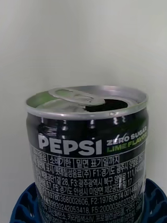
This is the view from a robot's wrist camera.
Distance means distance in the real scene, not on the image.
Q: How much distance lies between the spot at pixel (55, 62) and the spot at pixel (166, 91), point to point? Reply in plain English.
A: I get 8.7 cm.
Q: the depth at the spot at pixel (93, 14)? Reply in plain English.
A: Around 15.9 cm.
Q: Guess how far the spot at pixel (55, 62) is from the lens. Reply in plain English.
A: Looks like 15.5 cm.
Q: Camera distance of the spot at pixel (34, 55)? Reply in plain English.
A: It's roughly 15.5 cm from the lens.
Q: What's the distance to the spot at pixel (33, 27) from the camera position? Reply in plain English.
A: Estimated at 15.7 cm.
